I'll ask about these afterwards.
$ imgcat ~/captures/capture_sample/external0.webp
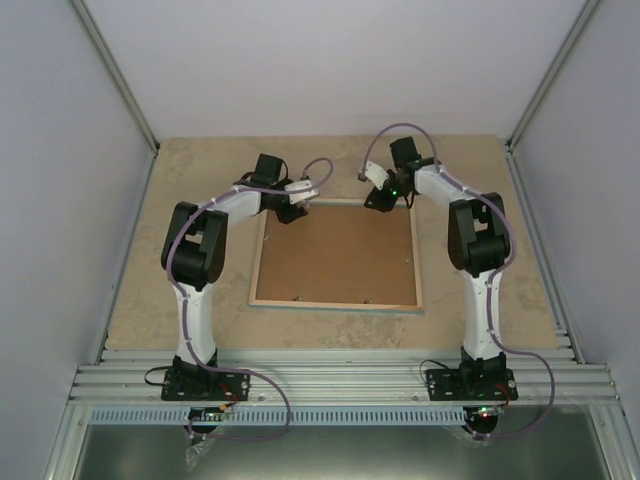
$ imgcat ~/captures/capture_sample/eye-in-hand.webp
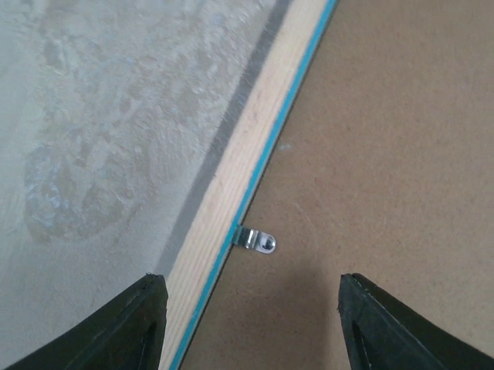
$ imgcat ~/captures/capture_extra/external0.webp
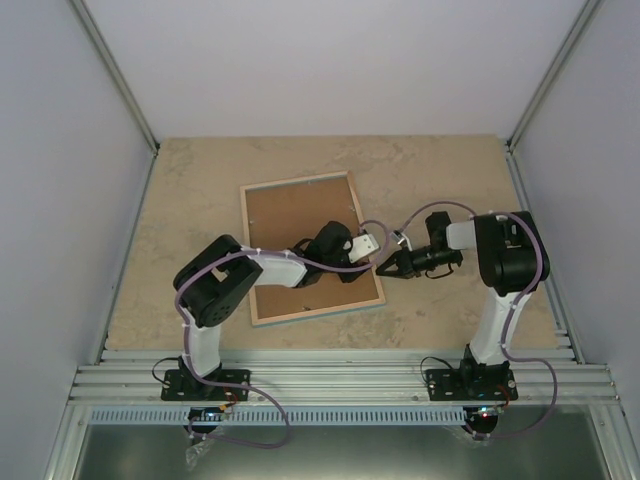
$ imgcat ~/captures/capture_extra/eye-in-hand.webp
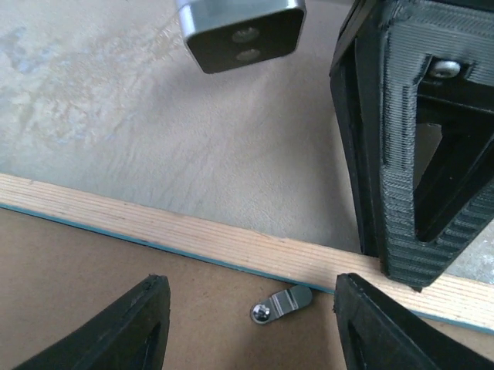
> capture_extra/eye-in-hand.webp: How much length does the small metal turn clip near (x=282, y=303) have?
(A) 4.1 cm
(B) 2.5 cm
(B)
